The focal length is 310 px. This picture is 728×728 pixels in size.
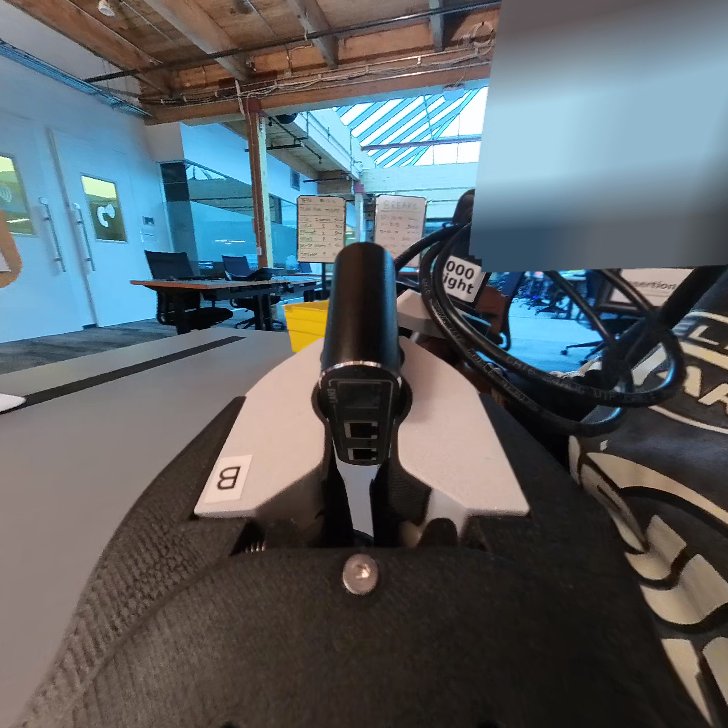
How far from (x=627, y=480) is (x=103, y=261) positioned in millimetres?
5813

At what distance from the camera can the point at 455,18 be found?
3.241 metres

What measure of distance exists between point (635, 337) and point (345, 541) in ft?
0.850

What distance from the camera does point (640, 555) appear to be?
0.168 metres

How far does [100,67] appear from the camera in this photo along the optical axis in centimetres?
388.8

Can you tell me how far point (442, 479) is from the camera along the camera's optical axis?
68mm

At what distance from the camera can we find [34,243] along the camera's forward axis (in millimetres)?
3595

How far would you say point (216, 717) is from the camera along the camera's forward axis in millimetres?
37

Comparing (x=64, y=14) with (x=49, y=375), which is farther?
(x=64, y=14)

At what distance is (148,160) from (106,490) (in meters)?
6.390

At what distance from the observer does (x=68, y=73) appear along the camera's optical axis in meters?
3.476

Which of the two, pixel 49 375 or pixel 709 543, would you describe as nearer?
pixel 709 543

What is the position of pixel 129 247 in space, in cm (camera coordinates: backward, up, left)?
(-461.4, 176.7, 354.8)

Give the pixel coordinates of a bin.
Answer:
(305,321)

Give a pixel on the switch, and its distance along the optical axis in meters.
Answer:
[360,323], 0.084 meters

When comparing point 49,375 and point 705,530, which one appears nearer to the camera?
point 705,530

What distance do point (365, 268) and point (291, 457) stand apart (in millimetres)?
61

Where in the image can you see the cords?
[551,378]

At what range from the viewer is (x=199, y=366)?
1.872 feet

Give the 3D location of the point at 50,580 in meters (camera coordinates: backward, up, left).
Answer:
(-0.178, -0.126, 0.183)
